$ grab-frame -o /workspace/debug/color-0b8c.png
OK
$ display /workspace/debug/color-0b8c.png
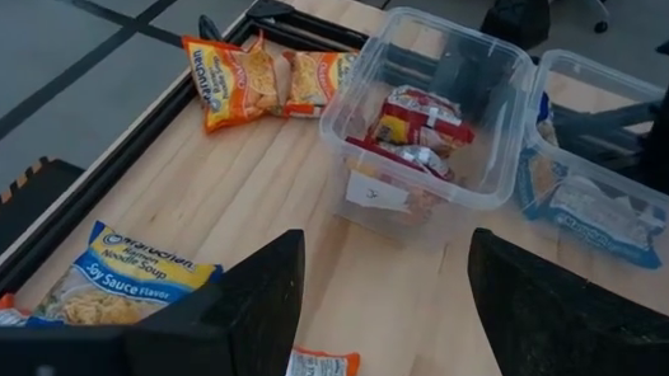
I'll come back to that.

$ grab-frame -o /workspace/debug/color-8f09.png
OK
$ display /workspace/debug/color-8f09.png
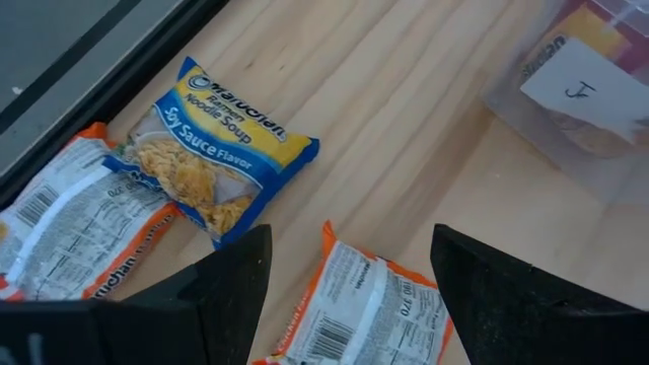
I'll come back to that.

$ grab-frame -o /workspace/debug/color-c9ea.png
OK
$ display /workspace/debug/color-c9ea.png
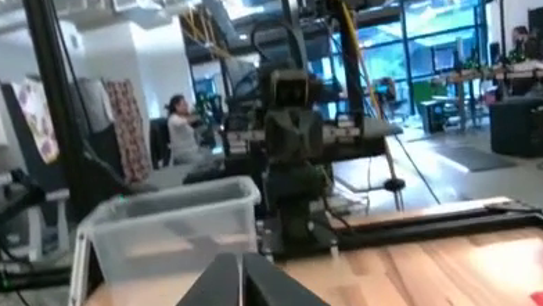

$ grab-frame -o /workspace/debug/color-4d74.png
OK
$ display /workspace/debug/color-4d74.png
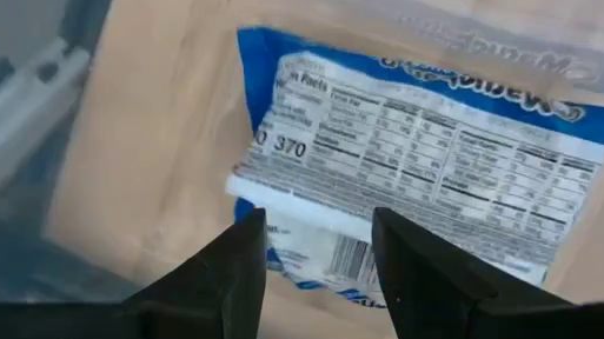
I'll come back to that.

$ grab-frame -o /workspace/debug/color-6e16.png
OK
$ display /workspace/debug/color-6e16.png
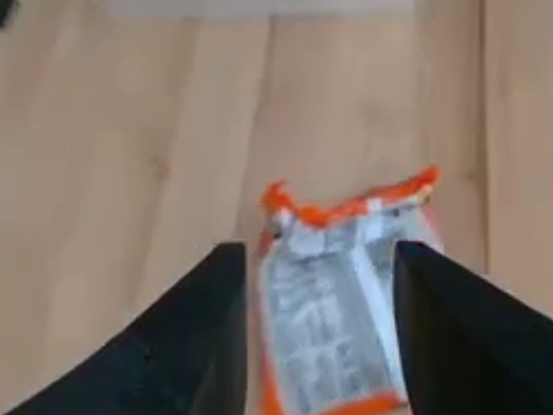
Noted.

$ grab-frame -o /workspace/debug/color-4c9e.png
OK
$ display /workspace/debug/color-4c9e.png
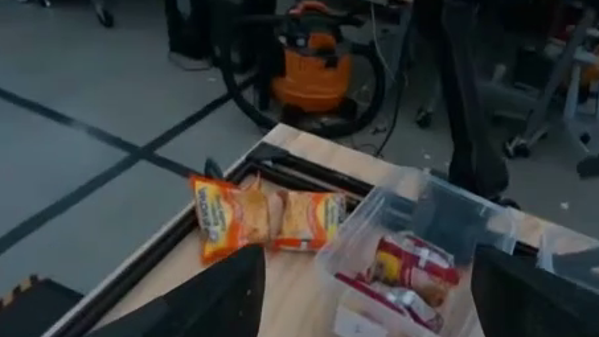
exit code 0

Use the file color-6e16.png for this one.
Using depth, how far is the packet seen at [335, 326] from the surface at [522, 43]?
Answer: 22.3 centimetres
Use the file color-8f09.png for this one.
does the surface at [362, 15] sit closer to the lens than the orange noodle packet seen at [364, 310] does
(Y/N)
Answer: N
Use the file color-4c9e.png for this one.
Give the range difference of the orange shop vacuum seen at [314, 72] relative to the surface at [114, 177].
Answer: 36.2 centimetres
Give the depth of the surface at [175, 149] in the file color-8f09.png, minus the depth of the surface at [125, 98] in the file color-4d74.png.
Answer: 5.8 centimetres
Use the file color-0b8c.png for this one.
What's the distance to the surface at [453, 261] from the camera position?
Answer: 48.6 centimetres
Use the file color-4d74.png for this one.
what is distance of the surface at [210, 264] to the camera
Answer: 7.1 centimetres
